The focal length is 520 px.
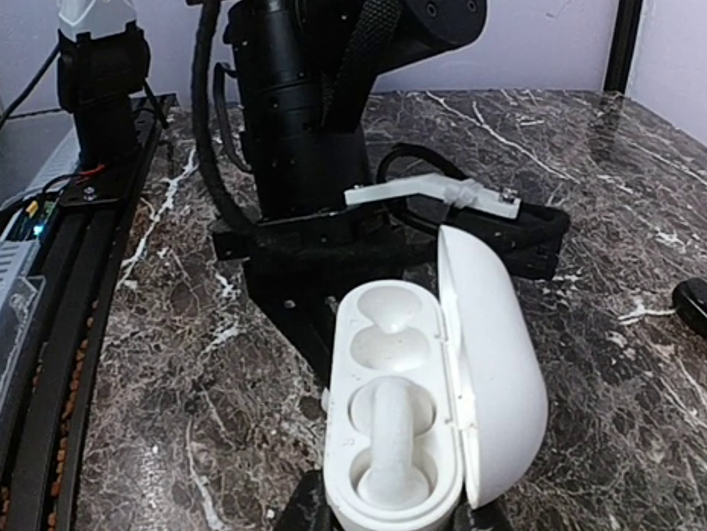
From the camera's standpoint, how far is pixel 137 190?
46.2 centimetres

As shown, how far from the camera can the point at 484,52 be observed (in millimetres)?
734

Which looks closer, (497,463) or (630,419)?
(497,463)

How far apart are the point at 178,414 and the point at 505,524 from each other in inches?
9.23

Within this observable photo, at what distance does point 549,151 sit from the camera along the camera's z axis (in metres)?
0.547

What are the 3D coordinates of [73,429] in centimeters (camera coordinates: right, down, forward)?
(-15.7, 9.3, 25.5)

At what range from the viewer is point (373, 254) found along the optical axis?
21.0cm

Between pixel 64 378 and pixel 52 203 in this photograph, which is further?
pixel 52 203

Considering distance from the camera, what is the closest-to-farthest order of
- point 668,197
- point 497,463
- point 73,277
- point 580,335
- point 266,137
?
point 497,463, point 266,137, point 580,335, point 73,277, point 668,197

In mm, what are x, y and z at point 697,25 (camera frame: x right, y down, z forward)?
(498, -344, 584)

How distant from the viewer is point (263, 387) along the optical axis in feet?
0.940

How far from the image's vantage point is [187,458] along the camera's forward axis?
246mm

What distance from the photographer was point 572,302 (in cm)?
34.5

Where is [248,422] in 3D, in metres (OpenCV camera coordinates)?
(-0.056, 0.084, 0.267)

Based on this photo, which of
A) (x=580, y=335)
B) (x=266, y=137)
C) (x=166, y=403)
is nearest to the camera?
(x=266, y=137)

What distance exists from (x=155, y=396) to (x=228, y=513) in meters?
0.086

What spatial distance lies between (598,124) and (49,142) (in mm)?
706

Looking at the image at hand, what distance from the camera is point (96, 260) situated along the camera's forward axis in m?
0.372

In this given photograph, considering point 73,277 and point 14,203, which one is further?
point 14,203

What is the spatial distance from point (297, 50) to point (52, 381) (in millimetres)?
240

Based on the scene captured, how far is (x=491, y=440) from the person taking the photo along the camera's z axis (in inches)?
2.97

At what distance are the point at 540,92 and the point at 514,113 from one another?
4.88 inches

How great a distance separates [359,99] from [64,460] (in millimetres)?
238
